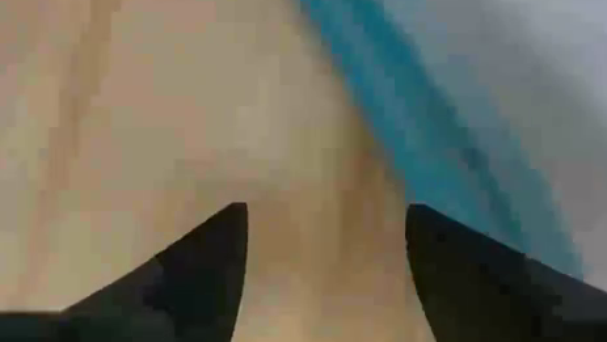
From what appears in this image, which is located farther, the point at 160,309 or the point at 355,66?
the point at 355,66

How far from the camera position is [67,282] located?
15.1 centimetres

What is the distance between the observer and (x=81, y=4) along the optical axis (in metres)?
0.147

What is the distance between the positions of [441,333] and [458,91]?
72mm

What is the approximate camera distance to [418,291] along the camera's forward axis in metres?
0.100

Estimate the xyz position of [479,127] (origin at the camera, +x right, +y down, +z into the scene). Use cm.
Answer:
(5.3, -1.3, 12.8)

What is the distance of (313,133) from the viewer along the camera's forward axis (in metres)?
0.137

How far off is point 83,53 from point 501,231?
0.497 ft

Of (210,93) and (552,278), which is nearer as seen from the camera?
(552,278)

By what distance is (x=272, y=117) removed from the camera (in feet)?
0.456

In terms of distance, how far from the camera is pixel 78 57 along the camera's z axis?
5.82 inches

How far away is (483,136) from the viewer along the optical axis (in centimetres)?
12.8

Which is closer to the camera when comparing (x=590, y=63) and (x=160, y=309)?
(x=160, y=309)

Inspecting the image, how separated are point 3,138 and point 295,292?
0.119 m

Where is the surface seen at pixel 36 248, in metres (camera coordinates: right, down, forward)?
(-0.097, 0.028, 0.153)

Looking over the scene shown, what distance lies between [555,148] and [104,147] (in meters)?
0.147

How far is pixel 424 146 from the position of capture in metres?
0.131

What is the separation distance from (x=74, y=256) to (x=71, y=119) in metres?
0.049

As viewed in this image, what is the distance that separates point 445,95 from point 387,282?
61 mm

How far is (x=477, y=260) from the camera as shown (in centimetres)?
7.5

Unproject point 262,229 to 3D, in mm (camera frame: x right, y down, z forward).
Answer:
(-13, 19, 141)
